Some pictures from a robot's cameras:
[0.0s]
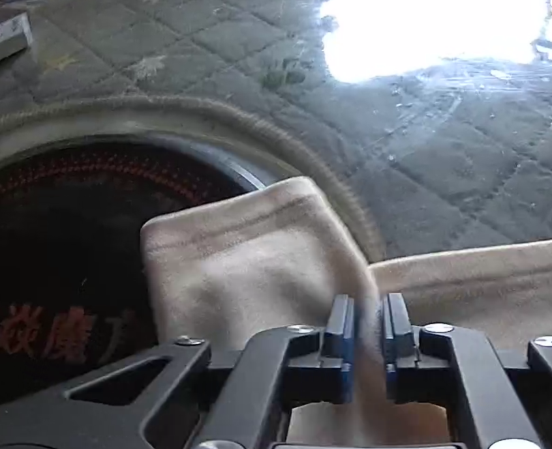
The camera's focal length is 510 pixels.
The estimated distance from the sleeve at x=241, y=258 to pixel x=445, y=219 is 8.5cm.
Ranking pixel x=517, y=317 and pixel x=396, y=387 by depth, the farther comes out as pixel x=517, y=317.
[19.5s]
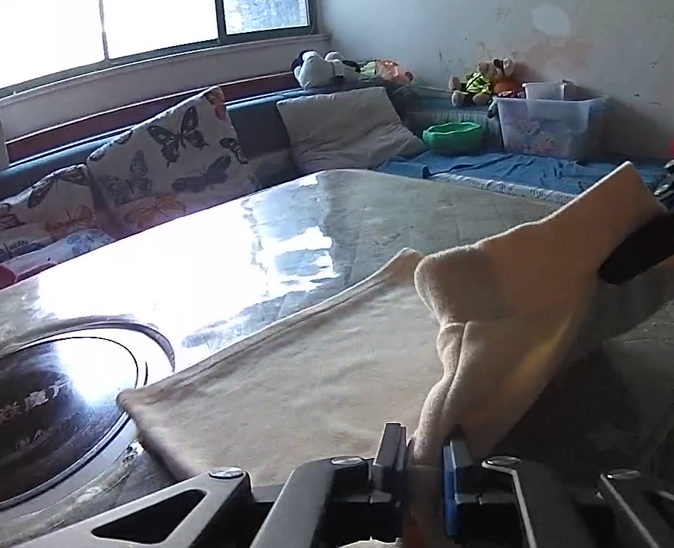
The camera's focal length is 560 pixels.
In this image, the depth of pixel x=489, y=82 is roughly 240.0cm.
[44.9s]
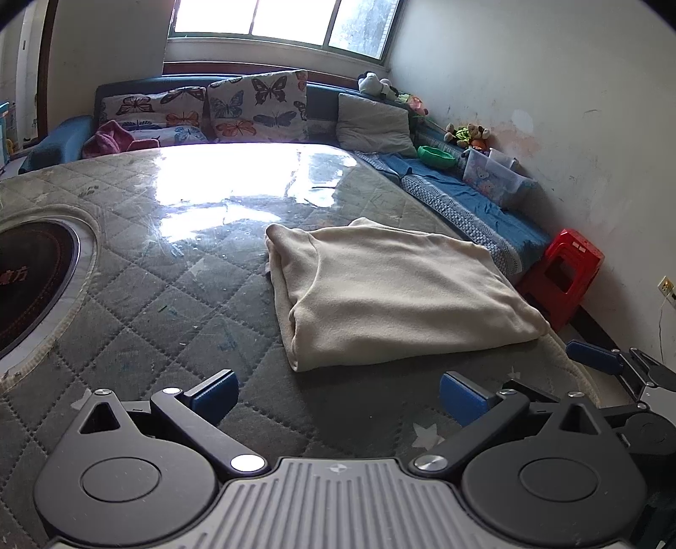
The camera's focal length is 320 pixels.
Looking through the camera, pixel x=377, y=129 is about 197.6cm away.
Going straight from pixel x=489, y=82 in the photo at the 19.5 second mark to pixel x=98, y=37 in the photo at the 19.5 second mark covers 205.7cm.
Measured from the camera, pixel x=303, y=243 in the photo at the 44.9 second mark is 29.0cm away.
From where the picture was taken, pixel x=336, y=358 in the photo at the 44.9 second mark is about 21.2cm away.
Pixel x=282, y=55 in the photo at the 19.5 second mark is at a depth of 319.0cm.
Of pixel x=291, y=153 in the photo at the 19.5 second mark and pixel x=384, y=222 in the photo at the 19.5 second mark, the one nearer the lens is pixel x=384, y=222 in the photo at the 19.5 second mark.
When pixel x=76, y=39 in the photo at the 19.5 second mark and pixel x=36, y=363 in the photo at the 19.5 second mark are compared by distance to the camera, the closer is pixel x=36, y=363 in the photo at the 19.5 second mark.
